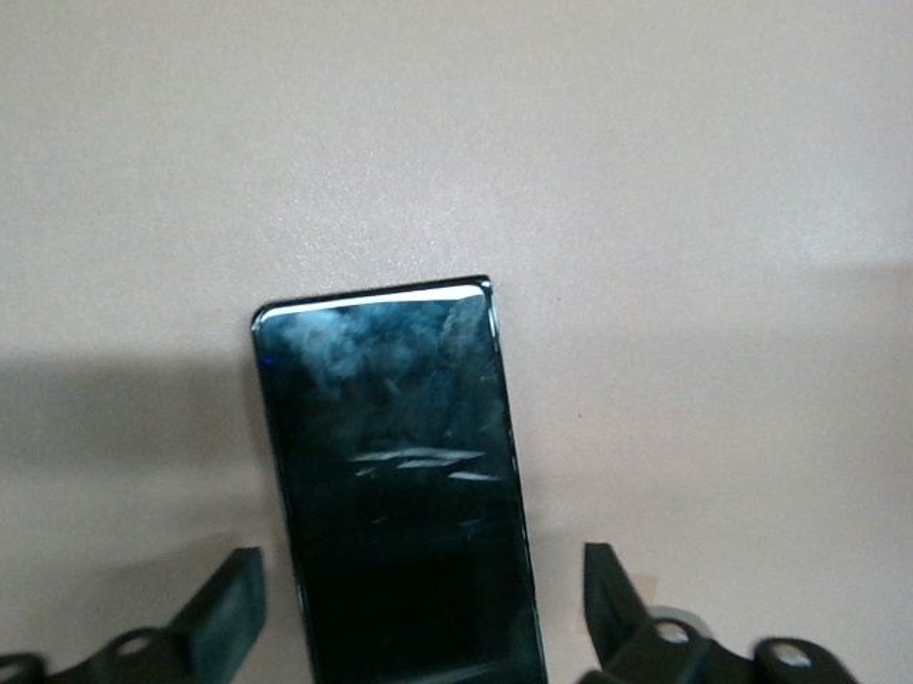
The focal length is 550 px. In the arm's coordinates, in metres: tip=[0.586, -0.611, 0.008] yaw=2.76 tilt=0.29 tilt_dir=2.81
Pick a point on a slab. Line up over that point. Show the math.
Slab: at (400, 472)
Going straight down, the gripper lands at: (423, 551)
Offset right in the image ≈ -0.006 m
Offset up in the image ≈ 0.026 m
Image right, in the arm's axes = (cos(yaw), sin(yaw)) = (cos(2.76), sin(2.76)) = (-0.928, 0.372)
Image up, in the arm's axes = (-sin(yaw), cos(yaw)) = (-0.372, -0.928)
Move = offset right · image right + offset up · image up = -0.006 · (-0.928, 0.372) + 0.026 · (-0.372, -0.928) = (-0.004, -0.026) m
Target = tip + move = (0.586, -0.611) + (-0.004, -0.026) = (0.582, -0.637) m
Distance to move = √((-0.004)² + (-0.026)²) = 0.026 m
Lined up to begin with (within 0.02 m)? 0.026 ≥ 0.02, so no
